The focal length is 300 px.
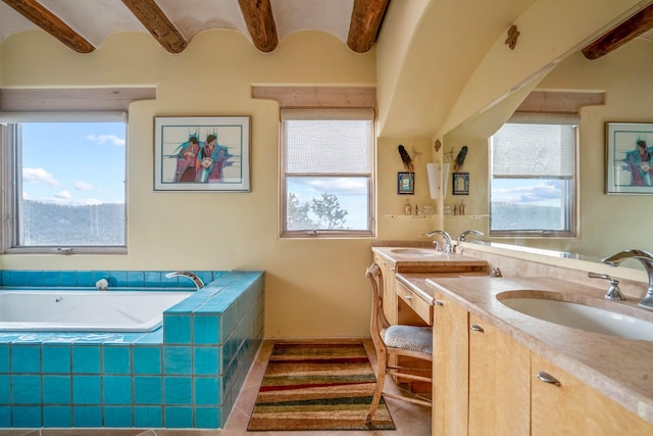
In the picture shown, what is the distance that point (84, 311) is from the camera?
2512 mm

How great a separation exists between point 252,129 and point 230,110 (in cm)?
27

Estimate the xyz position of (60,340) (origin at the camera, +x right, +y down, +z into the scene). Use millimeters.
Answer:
(-1414, 651, 1583)

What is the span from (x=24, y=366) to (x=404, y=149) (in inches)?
115

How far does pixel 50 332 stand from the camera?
1.69m

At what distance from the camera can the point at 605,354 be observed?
62cm

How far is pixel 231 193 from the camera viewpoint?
2.75 m

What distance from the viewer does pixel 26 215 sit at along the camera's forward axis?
285 cm

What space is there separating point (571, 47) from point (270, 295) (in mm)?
2589

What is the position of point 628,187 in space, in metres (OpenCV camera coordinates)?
(1.08, -0.11, 1.07)

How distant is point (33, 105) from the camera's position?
2746 mm

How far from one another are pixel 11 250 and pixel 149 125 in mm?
1753

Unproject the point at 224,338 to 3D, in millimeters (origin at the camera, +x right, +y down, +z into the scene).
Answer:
(-562, 666, 1647)

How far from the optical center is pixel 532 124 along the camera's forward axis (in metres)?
1.56

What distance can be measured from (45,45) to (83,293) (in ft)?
7.55

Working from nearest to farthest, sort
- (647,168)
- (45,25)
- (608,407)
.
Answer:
(608,407) → (647,168) → (45,25)

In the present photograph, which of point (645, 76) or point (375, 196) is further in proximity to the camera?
point (375, 196)

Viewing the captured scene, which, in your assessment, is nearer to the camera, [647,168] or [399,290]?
[647,168]

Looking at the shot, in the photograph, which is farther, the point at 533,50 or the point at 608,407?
the point at 533,50

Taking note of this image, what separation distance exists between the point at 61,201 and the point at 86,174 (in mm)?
344

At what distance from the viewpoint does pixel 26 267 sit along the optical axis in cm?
274

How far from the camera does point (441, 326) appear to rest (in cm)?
124

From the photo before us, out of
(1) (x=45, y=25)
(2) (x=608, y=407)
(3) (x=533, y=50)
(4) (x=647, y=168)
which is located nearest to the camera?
(2) (x=608, y=407)
